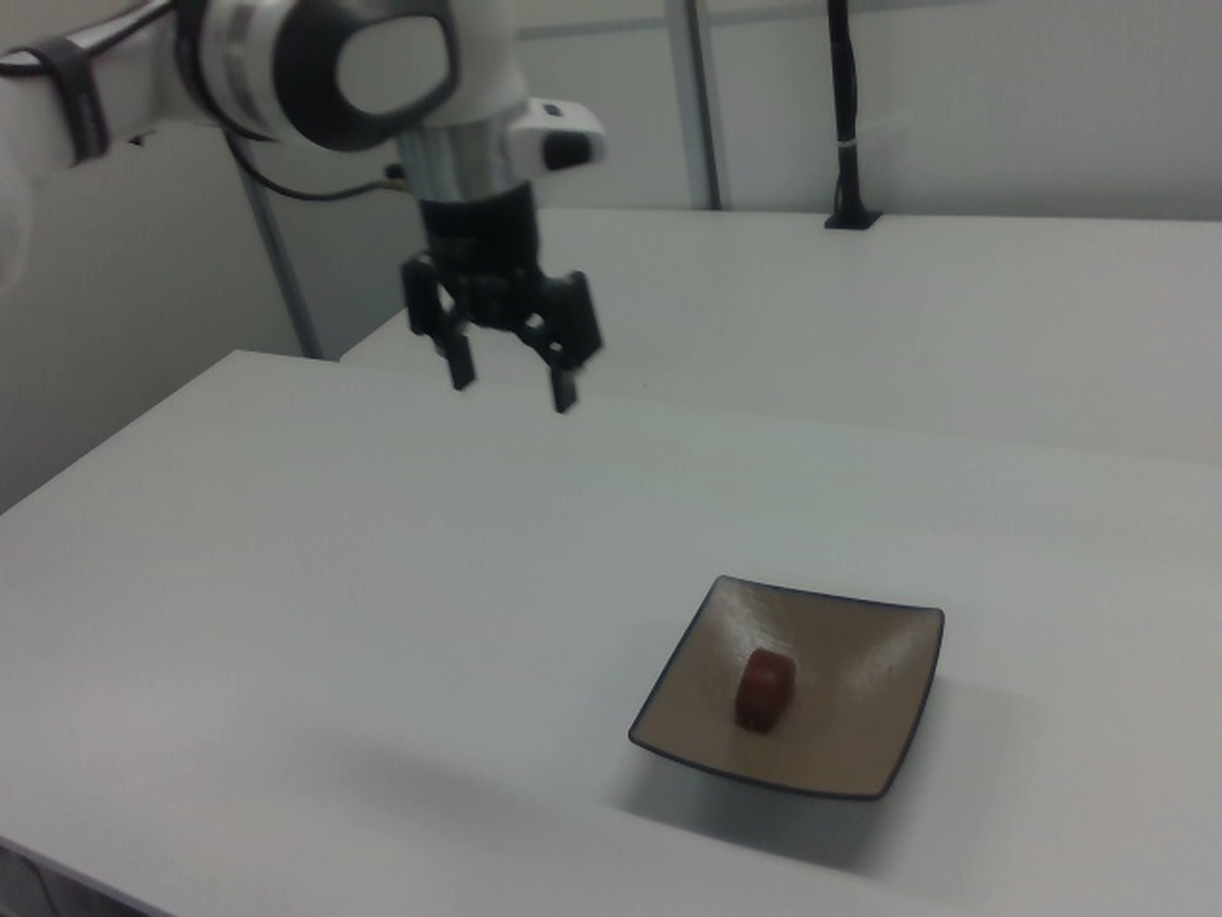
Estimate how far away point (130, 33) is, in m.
0.64
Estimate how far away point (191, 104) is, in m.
0.67
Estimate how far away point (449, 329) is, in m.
0.82
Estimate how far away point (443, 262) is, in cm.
75.4
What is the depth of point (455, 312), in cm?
80.5
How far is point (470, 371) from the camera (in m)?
0.86
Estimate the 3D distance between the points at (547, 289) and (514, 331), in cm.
4.0
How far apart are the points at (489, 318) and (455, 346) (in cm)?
5.6
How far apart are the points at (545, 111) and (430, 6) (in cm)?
11.9
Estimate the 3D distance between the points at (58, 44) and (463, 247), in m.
0.25
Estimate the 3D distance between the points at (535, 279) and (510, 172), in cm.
8.2
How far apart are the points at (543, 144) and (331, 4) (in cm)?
16.4
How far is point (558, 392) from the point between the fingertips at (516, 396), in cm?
5.2
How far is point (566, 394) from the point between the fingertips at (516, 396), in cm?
5.3
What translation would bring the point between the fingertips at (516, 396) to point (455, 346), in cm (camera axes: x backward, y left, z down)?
0.3, 4.4, -3.6
